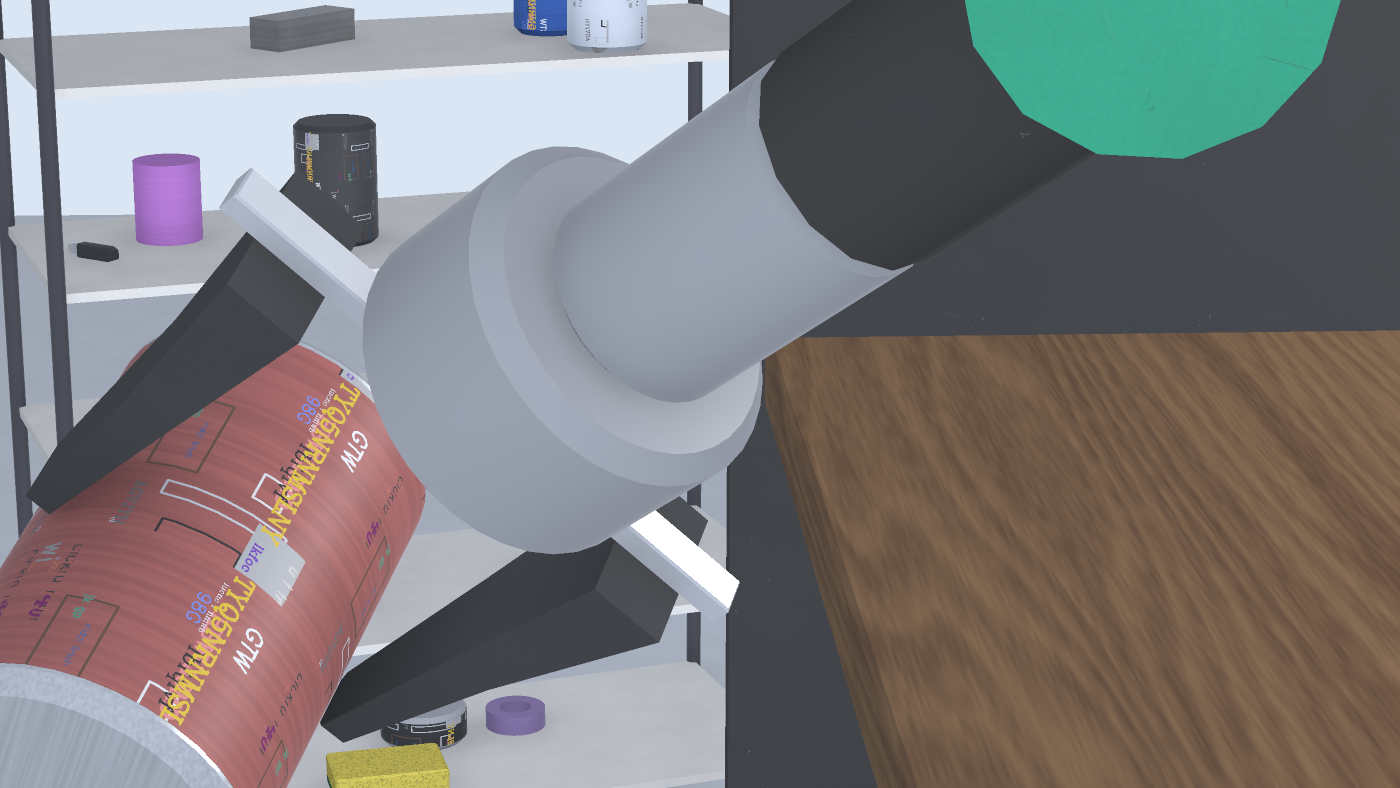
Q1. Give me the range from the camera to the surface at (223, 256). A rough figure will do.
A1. Approximately 2611 mm.

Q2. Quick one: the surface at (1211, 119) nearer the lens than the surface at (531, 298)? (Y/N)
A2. Y.

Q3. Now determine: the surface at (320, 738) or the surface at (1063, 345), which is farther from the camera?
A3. The surface at (320, 738).

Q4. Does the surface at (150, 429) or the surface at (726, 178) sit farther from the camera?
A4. The surface at (150, 429).

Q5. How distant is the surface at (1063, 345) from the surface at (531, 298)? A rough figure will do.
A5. Approximately 696 mm.

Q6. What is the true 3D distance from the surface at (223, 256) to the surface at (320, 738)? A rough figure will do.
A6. Approximately 545 mm.

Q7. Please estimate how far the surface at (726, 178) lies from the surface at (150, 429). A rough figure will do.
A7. Approximately 150 mm.

